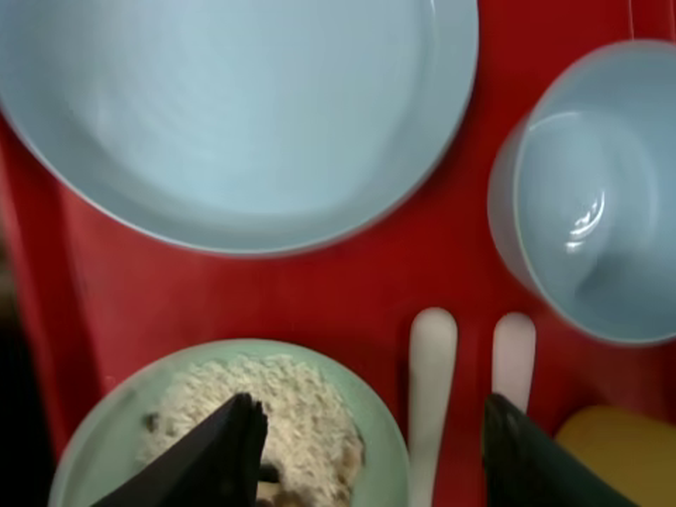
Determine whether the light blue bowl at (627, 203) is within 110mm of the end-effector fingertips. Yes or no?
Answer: no
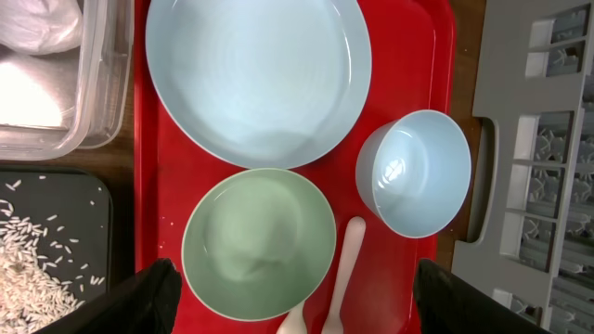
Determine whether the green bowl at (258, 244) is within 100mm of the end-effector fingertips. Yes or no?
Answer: no
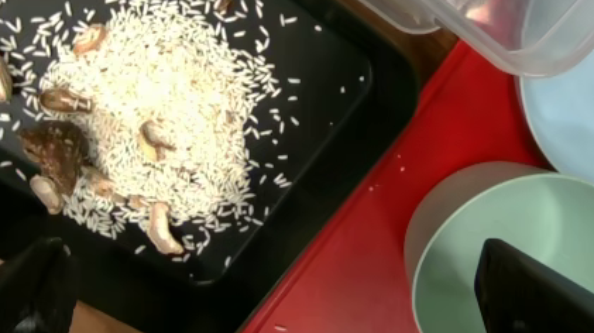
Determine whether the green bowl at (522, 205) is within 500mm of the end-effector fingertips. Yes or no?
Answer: yes
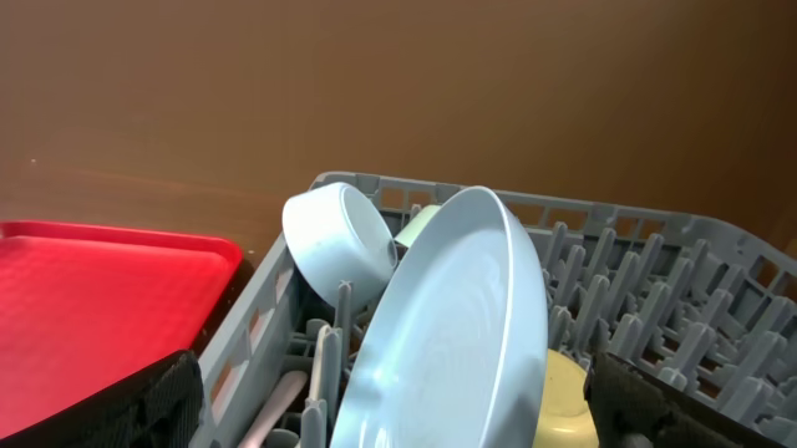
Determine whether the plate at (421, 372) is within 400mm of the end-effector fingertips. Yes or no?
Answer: yes
